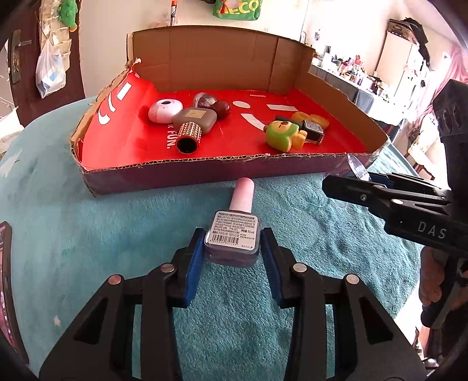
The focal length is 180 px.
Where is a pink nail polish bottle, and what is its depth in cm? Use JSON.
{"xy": [233, 237], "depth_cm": 10.6}
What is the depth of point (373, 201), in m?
0.092
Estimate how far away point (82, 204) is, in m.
0.127
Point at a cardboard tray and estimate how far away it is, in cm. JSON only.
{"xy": [184, 60], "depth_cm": 27.0}
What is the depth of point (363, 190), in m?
0.102
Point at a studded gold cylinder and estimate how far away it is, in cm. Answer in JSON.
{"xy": [187, 143], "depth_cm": 18.7}
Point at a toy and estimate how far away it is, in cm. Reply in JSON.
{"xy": [283, 135], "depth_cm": 18.9}
